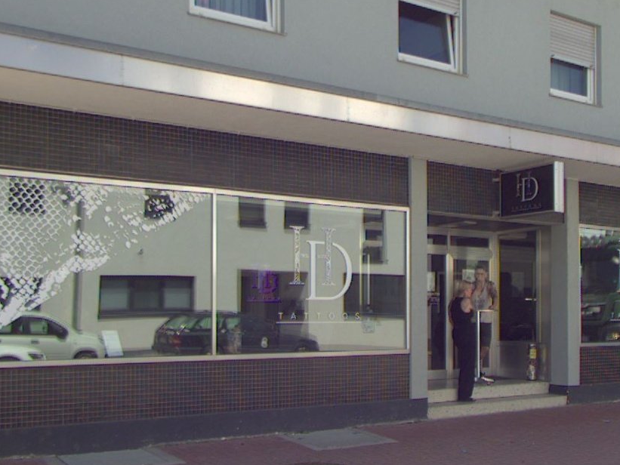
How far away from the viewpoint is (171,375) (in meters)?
8.07

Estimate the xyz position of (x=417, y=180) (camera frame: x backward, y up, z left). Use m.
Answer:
(-10.08, 0.67, -1.44)

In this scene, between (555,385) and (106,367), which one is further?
(555,385)

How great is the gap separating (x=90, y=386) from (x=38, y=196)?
193 cm

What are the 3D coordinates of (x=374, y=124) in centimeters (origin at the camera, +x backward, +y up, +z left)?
(-860, 117, -73)

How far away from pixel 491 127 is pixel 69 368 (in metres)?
5.72

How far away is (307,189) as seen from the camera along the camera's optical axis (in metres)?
9.15

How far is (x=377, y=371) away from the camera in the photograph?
9484 millimetres

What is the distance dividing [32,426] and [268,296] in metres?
8.60

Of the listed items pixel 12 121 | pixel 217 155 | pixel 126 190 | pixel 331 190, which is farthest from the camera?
pixel 331 190

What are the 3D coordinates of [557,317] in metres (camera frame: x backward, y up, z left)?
(-11.51, -1.27, -3.85)

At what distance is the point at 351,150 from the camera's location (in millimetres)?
9589

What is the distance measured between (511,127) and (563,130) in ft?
3.28

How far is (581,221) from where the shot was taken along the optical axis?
38.9ft

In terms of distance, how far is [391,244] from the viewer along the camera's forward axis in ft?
33.1

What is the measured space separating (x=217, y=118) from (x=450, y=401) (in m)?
4.87

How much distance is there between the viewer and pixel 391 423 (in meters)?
9.25

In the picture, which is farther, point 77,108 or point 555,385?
point 555,385

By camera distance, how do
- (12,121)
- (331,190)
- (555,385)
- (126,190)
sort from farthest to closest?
(555,385)
(331,190)
(126,190)
(12,121)

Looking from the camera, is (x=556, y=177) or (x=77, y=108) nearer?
(x=77, y=108)

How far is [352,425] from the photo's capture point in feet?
29.6

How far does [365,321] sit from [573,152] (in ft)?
11.9

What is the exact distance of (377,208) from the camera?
1039 centimetres
